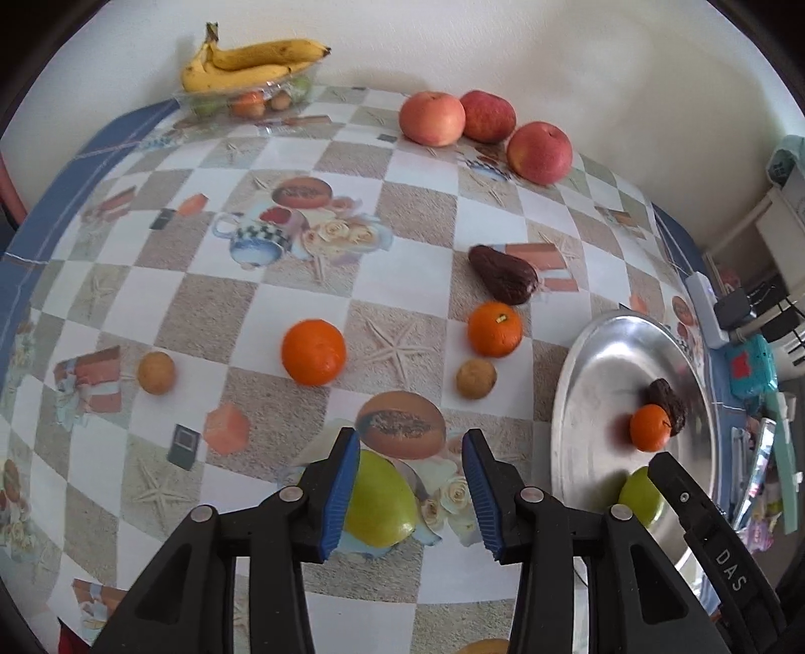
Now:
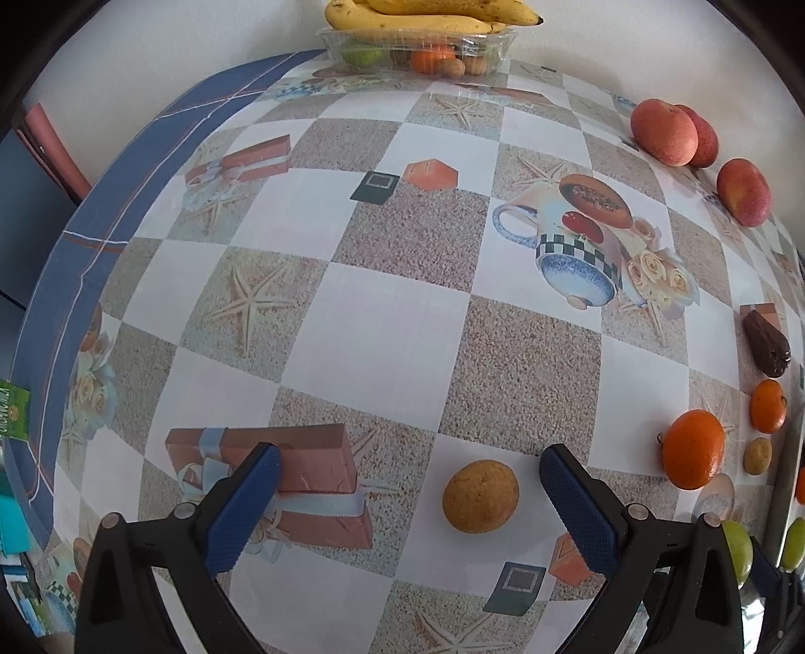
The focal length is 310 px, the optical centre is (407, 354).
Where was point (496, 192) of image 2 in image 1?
[224, 207]
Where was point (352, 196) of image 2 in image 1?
[151, 227]
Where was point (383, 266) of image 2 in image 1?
[152, 264]
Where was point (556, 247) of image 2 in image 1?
[245, 234]
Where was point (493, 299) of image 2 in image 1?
[195, 273]
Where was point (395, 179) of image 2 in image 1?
[173, 212]
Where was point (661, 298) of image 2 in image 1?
[333, 251]
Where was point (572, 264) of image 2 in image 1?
[253, 243]
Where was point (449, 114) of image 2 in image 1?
[227, 155]
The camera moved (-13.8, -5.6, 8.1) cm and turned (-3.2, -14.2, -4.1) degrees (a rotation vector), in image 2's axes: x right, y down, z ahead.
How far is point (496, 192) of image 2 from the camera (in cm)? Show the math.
In image 1: (224, 207)
Lens distortion: too large to triangulate
Estimated depth ≈ 14.7 cm
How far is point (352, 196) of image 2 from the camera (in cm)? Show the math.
In image 1: (151, 227)
Lens distortion: too large to triangulate
Estimated depth ≈ 14.7 cm
